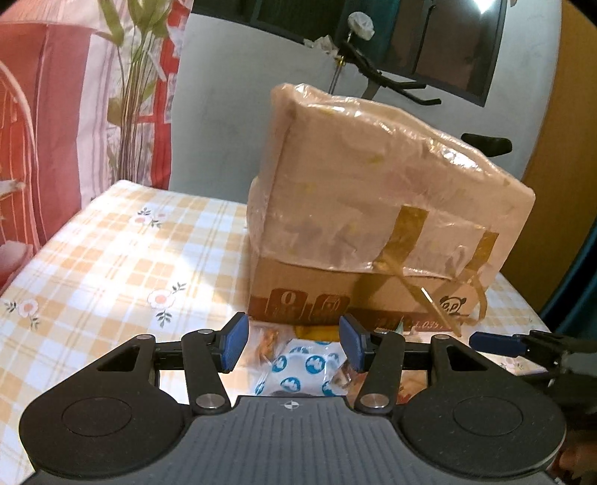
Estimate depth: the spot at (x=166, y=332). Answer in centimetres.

24.3 cm.

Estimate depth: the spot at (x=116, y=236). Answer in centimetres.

34.0 cm.

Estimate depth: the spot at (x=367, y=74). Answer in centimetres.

99.6 cm.

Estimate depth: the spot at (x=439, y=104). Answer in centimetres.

115.9 cm.

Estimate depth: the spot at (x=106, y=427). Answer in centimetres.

4.3 cm.

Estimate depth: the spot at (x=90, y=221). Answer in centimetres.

35.1 cm.

